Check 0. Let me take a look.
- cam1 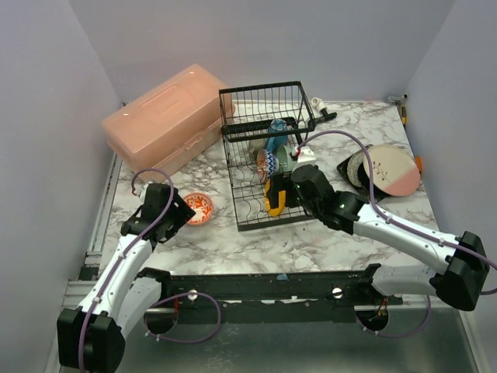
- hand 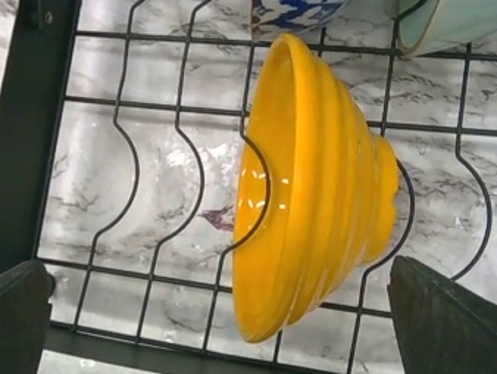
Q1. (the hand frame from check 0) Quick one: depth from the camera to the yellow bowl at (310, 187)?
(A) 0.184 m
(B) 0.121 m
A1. A

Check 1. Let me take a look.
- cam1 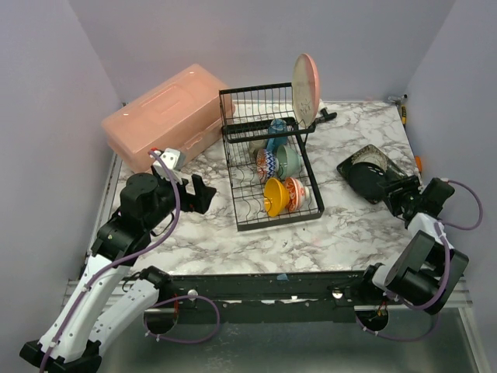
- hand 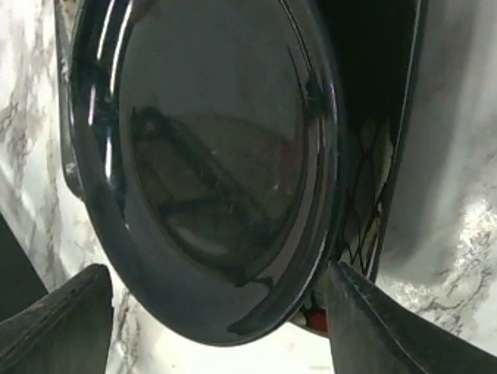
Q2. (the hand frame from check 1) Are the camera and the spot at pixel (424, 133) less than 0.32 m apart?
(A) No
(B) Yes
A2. B

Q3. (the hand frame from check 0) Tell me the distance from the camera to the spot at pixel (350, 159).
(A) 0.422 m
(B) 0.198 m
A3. B

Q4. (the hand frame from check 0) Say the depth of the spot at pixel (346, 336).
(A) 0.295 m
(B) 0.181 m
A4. A

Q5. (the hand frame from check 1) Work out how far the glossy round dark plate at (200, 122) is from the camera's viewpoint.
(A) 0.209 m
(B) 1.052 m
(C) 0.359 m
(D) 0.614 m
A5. A

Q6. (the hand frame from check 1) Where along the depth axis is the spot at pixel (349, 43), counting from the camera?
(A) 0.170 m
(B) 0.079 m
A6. A

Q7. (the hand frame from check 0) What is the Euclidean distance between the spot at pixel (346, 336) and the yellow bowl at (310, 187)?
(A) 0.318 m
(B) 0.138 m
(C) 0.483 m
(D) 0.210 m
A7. B

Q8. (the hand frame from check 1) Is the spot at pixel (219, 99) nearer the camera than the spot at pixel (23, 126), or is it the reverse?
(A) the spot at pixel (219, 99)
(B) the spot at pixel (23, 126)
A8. A

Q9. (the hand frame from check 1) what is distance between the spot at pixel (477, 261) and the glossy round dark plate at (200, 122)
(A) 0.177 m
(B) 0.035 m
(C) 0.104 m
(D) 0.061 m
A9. C

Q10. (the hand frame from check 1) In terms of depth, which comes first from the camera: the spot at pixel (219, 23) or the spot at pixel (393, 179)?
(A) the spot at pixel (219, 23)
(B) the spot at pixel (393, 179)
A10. B

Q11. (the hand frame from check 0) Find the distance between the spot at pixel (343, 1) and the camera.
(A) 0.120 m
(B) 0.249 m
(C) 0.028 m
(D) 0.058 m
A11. B

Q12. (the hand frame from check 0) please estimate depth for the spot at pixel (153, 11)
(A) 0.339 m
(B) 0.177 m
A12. A

